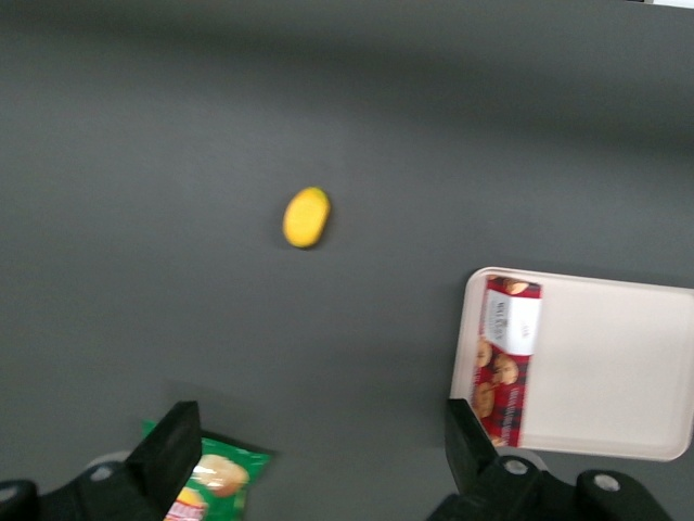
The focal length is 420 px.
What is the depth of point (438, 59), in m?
0.586
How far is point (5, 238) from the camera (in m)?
0.576
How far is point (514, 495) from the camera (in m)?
0.092
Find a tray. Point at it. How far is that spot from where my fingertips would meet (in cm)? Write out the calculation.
Where the fingertips would meet: pixel (319, 401), depth ~ 16.3 cm
Tray: pixel (611, 388), depth ~ 64.0 cm
Ahead = object depth - fingertip depth = 64.0 - 16.3 = 47.7 cm
Right of the fingertips ~ 41.1 cm
Down from the fingertips ~ 13.4 cm
Straight-line distance = sqrt(ahead**2 + right**2 + down**2) = sqrt(47.7**2 + 41.1**2 + 13.4**2) = 64.4 cm
